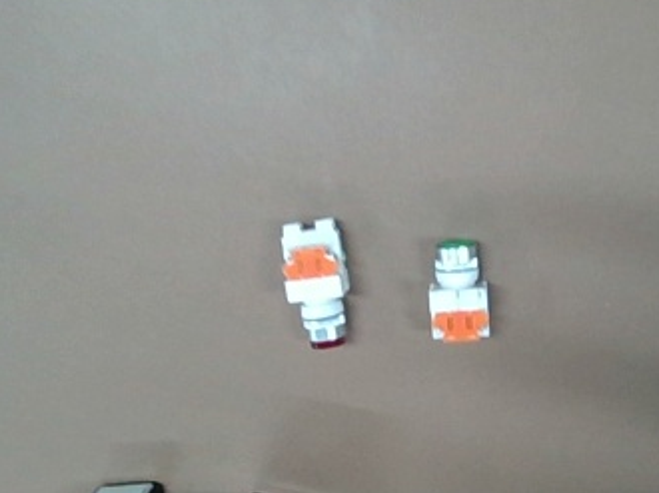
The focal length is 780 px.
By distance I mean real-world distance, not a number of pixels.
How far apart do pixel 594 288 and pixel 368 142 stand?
17.8 cm

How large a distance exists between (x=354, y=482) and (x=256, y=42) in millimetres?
311

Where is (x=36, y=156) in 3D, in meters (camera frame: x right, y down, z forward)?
(-0.200, -0.062, 0.560)

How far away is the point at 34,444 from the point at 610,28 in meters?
0.501

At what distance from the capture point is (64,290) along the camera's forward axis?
57.2cm

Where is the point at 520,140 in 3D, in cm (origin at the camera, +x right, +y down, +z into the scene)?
(12.4, -6.9, 49.4)

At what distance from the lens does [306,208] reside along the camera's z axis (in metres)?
0.529

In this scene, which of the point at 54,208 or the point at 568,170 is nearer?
the point at 568,170

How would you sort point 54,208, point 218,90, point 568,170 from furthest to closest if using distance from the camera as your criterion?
point 54,208, point 218,90, point 568,170

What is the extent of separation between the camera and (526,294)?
0.509 m

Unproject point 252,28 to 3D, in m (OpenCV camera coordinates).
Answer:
(-0.049, -0.142, 0.517)

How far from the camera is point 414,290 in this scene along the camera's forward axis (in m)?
0.523

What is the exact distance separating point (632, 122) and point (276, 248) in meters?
0.249

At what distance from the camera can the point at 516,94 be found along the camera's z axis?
490mm

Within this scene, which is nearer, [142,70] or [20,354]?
[142,70]

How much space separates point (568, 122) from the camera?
48.6 cm

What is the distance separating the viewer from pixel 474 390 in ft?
1.724

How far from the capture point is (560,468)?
1.712ft

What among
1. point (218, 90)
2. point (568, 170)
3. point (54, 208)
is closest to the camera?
point (568, 170)

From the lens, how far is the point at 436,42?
1.624 feet

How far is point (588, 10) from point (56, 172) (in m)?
0.372

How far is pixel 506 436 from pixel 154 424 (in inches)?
9.98
